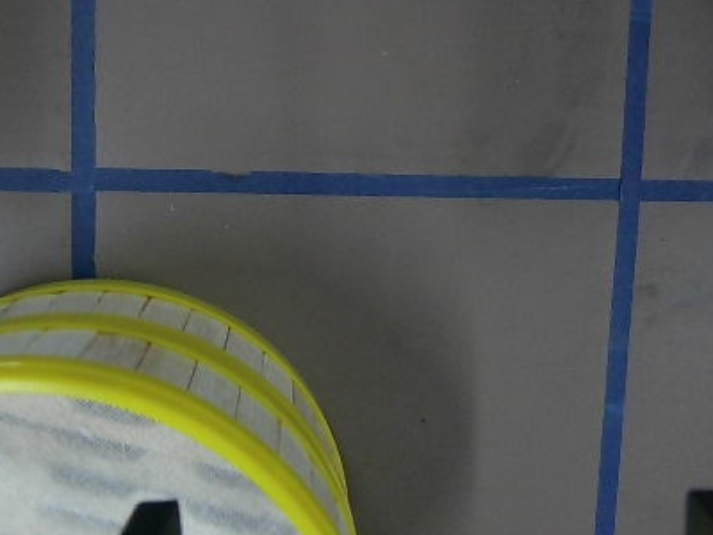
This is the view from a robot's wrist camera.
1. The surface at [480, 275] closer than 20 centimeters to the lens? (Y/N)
N.
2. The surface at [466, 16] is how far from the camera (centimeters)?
Approximately 35.4 centimeters.
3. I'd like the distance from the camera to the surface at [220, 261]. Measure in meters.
Approximately 0.365 meters.
